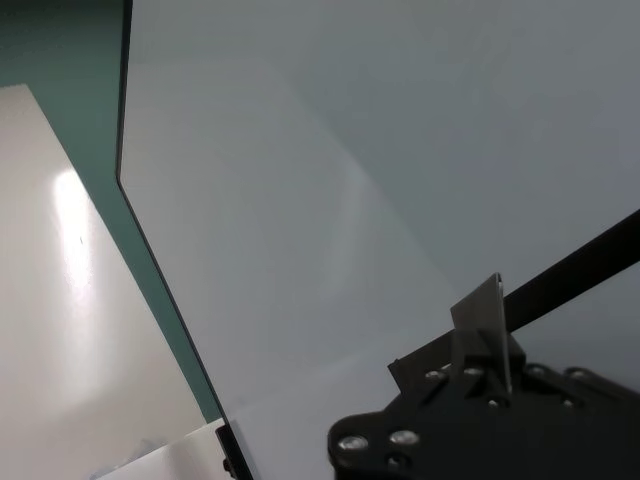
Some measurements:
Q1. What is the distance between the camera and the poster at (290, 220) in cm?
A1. 48.2 cm

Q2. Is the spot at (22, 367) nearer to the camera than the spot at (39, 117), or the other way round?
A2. the spot at (22, 367)

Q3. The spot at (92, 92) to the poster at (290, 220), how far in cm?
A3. 158.4 cm

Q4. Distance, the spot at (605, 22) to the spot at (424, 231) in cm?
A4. 14.8 cm

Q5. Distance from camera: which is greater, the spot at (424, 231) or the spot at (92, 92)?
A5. the spot at (92, 92)

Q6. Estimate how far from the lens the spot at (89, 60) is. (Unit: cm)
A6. 193.2 cm

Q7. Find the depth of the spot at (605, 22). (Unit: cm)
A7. 21.8 cm

